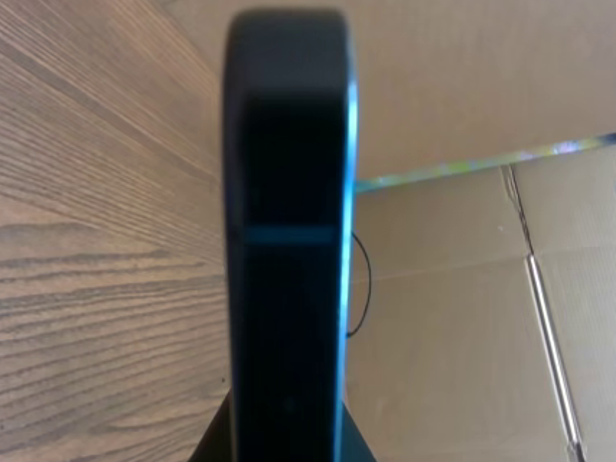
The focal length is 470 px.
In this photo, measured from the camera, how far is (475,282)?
1034 millimetres

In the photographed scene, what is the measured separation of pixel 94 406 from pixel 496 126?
0.834 meters

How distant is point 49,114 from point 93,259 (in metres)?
0.090

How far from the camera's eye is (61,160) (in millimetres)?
275

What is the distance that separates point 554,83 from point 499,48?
0.176 metres

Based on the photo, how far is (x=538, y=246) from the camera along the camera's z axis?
1015mm

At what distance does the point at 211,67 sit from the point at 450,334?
29.95 inches

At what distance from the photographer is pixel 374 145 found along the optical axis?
2.927 ft

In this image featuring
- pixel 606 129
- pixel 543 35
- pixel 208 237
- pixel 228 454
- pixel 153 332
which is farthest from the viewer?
pixel 606 129

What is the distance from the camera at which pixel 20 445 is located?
0.211 m

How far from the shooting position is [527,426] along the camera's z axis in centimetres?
96.0

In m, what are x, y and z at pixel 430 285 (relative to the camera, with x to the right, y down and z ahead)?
(0.273, 0.121, 1.057)

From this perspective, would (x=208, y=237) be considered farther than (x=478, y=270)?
No

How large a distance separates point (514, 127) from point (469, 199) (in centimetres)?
21.1

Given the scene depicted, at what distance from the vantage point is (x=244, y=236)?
51 millimetres

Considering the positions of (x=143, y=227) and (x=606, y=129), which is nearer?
(x=143, y=227)

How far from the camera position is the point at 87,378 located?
261 millimetres

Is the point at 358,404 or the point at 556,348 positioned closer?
the point at 556,348

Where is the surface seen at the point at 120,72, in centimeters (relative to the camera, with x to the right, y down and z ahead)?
(-14.6, -12.3, 35.8)

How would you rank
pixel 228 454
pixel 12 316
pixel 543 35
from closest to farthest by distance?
pixel 228 454 < pixel 12 316 < pixel 543 35

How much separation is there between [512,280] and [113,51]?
3.011 feet

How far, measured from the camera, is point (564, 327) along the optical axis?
976mm

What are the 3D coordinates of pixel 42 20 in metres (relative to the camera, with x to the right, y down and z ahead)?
(-0.164, -0.130, 0.281)
